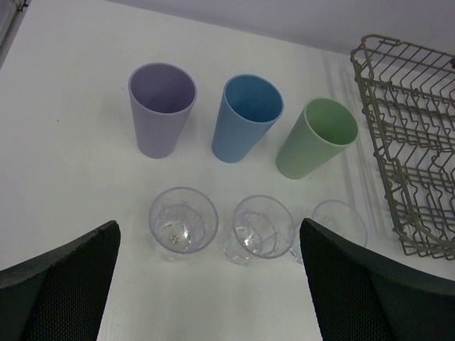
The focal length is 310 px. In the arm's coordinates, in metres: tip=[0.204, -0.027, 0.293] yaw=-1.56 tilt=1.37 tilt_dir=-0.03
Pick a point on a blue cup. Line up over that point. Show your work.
Blue cup: at (251, 105)
Going straight down, the gripper lands at: (159, 301)
Gap right in the image: about 0.112 m
Gap up in the image: about 0.278 m
Image right, in the arm's axes = (cos(yaw), sin(yaw)) = (cos(-1.56), sin(-1.56)) = (0.011, -1.000)
Image up, in the arm's axes = (-sin(yaw), cos(yaw)) = (1.000, 0.011)
Move = gap right * image right + gap up * image up = 0.112 * (0.011, -1.000) + 0.278 * (1.000, 0.011) = (0.279, -0.109) m
Goal = tip + move = (0.204, -0.027) + (0.279, -0.109) = (0.483, -0.136) m
Distance to move = sqrt(0.279^2 + (-0.109)^2) = 0.300 m
Lined up before moving (within 0.02 m)? 0.300 >= 0.02, so no
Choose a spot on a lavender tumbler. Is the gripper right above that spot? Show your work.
Lavender tumbler: at (162, 89)
Going straight down, the gripper lands at: (159, 301)
Gap right in the image: about -0.025 m
Gap up in the image: about 0.272 m
Image right, in the arm's axes = (cos(yaw), sin(yaw)) = (cos(-1.56), sin(-1.56)) = (0.011, -1.000)
Image up, in the arm's axes = (-sin(yaw), cos(yaw)) = (1.000, 0.011)
Move = gap right * image right + gap up * image up = -0.025 * (0.011, -1.000) + 0.272 * (1.000, 0.011) = (0.272, 0.028) m
Goal = tip + move = (0.204, -0.027) + (0.272, 0.028) = (0.476, 0.001) m
Distance to move = sqrt(0.272^2 + 0.028^2) = 0.273 m
Lined up (within 0.02 m)? 0.273 >= 0.02, so no
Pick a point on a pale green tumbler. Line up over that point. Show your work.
Pale green tumbler: at (324, 130)
Going straight down, the gripper lands at: (159, 301)
Gap right in the image: about 0.236 m
Gap up in the image: about 0.254 m
Image right, in the arm's axes = (cos(yaw), sin(yaw)) = (cos(-1.56), sin(-1.56)) = (0.011, -1.000)
Image up, in the arm's axes = (-sin(yaw), cos(yaw)) = (1.000, 0.011)
Move = gap right * image right + gap up * image up = 0.236 * (0.011, -1.000) + 0.254 * (1.000, 0.011) = (0.257, -0.233) m
Goal = tip + move = (0.204, -0.027) + (0.257, -0.233) = (0.461, -0.260) m
Distance to move = sqrt(0.257^2 + (-0.233)^2) = 0.347 m
Lined up before moving (within 0.02 m)? 0.347 >= 0.02, so no
